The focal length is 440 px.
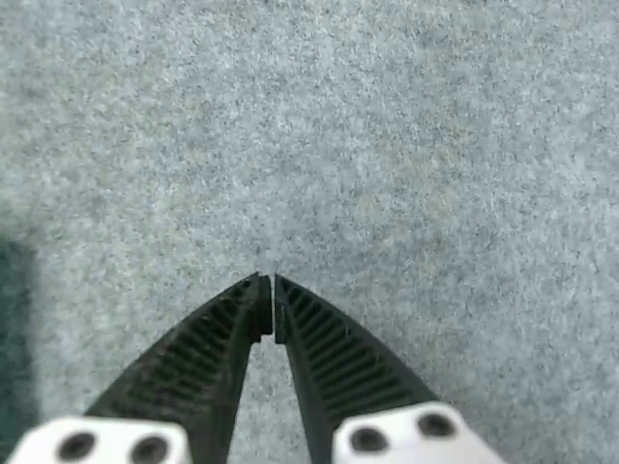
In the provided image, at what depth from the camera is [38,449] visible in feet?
0.23

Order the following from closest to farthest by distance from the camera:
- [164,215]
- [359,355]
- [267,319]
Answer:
[359,355], [267,319], [164,215]

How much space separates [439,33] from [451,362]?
13.6cm

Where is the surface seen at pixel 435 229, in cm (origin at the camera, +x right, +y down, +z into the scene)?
(5.2, 0.1, 17.5)

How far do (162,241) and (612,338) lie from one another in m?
0.18

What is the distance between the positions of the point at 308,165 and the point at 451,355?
9.1cm

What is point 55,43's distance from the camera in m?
0.17

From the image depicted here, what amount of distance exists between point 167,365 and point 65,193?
0.10m

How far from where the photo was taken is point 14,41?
0.16 m

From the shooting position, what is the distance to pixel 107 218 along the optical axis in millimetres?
159

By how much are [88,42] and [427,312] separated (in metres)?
0.17

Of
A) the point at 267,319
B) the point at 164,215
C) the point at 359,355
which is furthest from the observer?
the point at 164,215

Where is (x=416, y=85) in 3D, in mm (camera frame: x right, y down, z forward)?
(47, -59, 184)

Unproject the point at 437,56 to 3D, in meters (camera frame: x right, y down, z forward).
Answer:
(0.057, -0.072, 0.187)

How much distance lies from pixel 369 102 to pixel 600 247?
113 millimetres

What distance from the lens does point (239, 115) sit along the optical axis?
172mm

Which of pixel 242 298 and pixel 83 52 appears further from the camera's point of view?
pixel 83 52

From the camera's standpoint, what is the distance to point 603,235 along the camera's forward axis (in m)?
0.18

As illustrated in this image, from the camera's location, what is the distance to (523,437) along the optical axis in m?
0.17

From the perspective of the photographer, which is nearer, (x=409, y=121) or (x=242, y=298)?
(x=242, y=298)

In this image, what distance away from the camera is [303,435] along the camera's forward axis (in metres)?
0.16

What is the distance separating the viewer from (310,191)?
0.560 feet

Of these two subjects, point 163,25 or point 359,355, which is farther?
point 163,25
